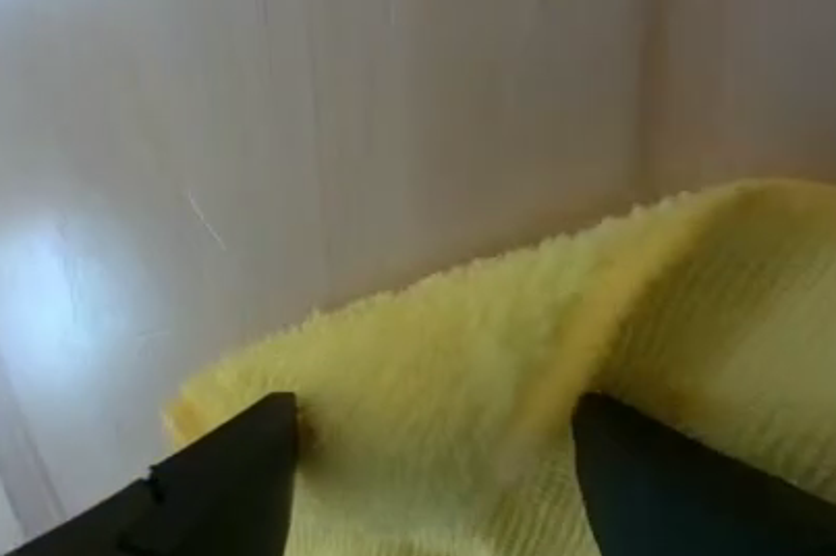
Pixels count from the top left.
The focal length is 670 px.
What's the left-right separation from the fingertips to the towel located at x=795, y=316?
Answer: Right 4.3 cm.
